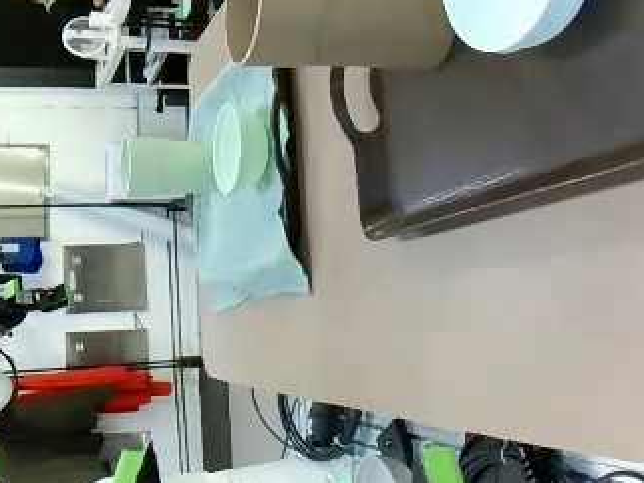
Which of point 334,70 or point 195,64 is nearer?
point 334,70

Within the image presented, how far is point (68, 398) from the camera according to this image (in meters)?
3.970

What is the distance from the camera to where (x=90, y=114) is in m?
4.323

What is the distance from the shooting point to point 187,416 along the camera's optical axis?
4.449 meters

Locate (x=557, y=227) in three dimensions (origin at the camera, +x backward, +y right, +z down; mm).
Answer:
(-450, 152, -10)

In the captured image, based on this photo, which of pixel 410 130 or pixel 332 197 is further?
pixel 332 197

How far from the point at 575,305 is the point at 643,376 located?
0.068 metres

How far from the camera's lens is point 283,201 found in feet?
2.631

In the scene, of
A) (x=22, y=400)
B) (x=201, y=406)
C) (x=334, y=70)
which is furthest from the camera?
(x=201, y=406)

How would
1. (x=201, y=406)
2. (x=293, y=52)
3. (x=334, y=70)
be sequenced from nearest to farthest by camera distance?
1. (x=293, y=52)
2. (x=334, y=70)
3. (x=201, y=406)

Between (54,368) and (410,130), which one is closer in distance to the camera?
(410,130)

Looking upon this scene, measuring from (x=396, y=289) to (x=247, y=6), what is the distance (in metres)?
0.273

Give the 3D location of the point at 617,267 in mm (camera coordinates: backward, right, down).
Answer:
(-402, 174, 14)

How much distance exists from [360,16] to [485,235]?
0.588ft

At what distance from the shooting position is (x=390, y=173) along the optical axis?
0.633m

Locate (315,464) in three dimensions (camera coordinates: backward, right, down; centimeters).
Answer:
(-107.6, -0.8, 34.1)

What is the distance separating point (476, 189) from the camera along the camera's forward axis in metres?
0.520

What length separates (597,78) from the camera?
16.01 inches

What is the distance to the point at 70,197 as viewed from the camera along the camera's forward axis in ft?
13.869

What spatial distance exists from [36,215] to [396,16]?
4033 mm

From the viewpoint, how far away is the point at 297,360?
0.852m

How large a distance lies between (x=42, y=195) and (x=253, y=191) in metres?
3.586

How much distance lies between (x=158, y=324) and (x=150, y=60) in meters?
1.777
